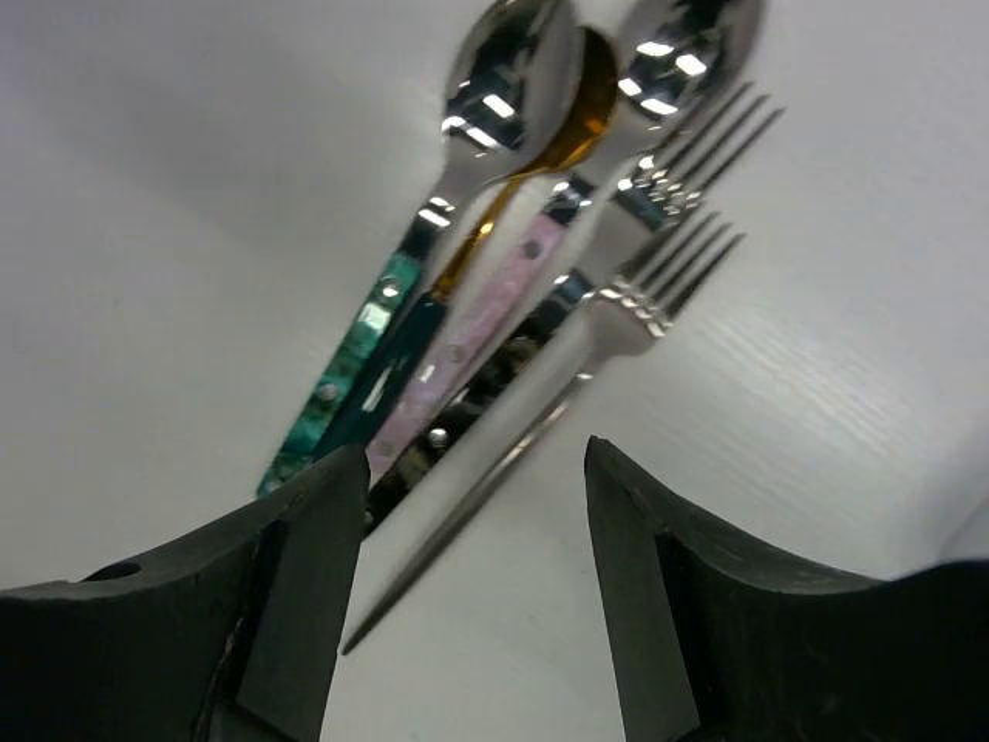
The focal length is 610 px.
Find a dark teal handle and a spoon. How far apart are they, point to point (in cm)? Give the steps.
Dark teal handle: pixel (382, 379), depth ~ 22.5 cm
Spoon: pixel (516, 68), depth ~ 19.3 cm
Offset across the image ~ 11.0 cm
Depth offset = 22.5 - 19.3 = 3.2 cm
Straight-line distance = sqrt(offset across the image**2 + depth offset**2) = sqrt(11.0**2 + 3.2**2) = 11.5 cm
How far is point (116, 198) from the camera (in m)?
0.229
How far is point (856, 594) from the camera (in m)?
0.041
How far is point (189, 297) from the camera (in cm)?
23.3
